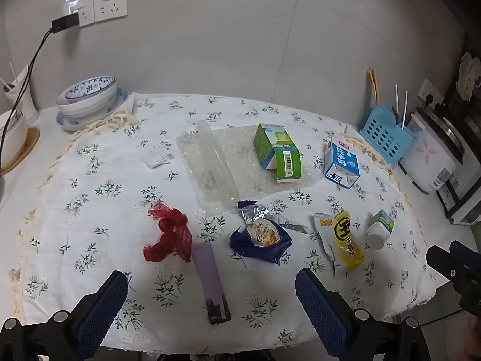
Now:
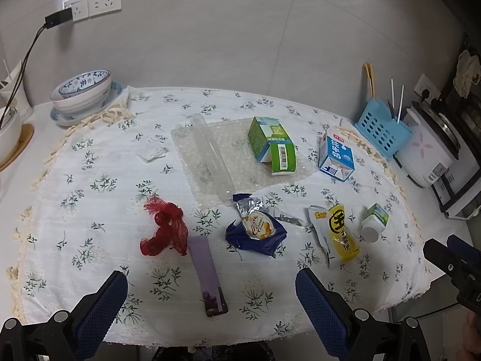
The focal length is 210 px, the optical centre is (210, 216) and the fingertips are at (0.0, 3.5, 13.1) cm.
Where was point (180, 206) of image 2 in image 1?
[184, 213]
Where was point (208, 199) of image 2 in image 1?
[212, 206]
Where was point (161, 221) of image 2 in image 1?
[165, 228]
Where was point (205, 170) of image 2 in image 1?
[210, 177]
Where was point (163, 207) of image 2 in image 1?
[167, 213]
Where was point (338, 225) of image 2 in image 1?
[343, 232]
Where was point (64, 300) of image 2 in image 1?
[65, 304]
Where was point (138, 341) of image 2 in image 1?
[139, 348]
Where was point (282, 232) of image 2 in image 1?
[287, 239]
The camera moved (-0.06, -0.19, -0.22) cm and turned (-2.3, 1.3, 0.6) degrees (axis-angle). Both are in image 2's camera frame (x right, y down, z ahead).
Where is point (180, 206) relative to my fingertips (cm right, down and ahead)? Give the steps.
In image 1: (184, 213)
Lens distortion: small
With the camera's turn undone = (184, 213) rotated by (2.3, -1.3, -0.6) degrees = (179, 205)
Parallax in x = 179 - 180 = -1 px, too small to triangulate
Estimated depth ~ 29.8 cm
Right of the camera = (x - centre x) * depth / focal length = (180 - 210) * 29.8 / 210 = -4.3 cm
Down from the camera = (y - centre y) * depth / focal length = (206 - 216) * 29.8 / 210 = -1.4 cm
Offset = (right, down, depth) - fingertips = (-4.3, -1.4, 29.8) - (0.0, 3.5, 13.1) = (-4.3, -4.9, 16.7) cm
Is that point where the fingertips would close? no
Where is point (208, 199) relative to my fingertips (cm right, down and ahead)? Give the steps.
In image 1: (212, 206)
Lens distortion: small
With the camera's turn undone = (212, 206) rotated by (2.3, -1.3, -0.6) degrees = (207, 198)
Parallax in x = 207 - 208 = -1 px, too small to triangulate
Estimated depth ~ 31.0 cm
Right of the camera = (x - centre x) * depth / focal length = (208 - 210) * 31.0 / 210 = -0.3 cm
Down from the camera = (y - centre y) * depth / focal length = (199 - 216) * 31.0 / 210 = -2.5 cm
Offset = (right, down, depth) - fingertips = (-0.3, -2.5, 31.0) - (0.0, 3.5, 13.1) = (-0.3, -6.0, 17.9) cm
Is that point where the fingertips would close? no
